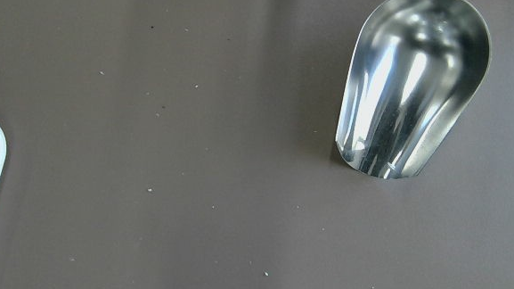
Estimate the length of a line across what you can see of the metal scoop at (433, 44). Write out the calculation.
Actual span ~ 9.4 cm
Edge pixels: (370, 13), (486, 71)
Span in the image = sqrt((486 - 370)**2 + (71 - 13)**2) = 130 px
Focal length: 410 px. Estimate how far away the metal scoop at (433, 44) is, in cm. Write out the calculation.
Depth = focal length * actual span / span in the image = 410 * 9.4 / 130 = 29.6 cm
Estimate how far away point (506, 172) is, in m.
0.33
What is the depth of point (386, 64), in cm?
32.2
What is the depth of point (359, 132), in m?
0.32
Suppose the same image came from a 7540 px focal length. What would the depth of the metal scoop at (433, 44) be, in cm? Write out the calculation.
Depth = focal length * actual span / span in the image = 7540 * 9.4 / 130 = 545.2 cm
